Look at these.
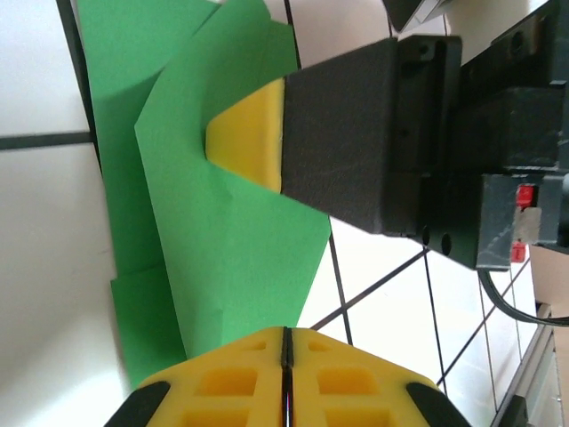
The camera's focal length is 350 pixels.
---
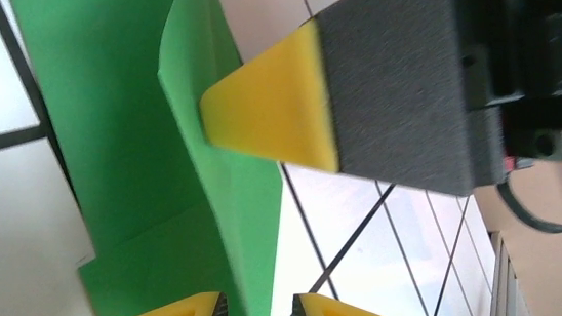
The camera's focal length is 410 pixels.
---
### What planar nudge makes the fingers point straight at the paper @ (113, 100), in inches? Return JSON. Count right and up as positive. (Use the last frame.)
{"right_in": -1.8, "up_in": 1.3}

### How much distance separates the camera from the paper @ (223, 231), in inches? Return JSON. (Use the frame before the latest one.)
{"result_in": 5.5}

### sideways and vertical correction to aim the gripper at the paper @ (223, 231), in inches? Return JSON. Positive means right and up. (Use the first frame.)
{"right_in": -1.0, "up_in": 0.2}

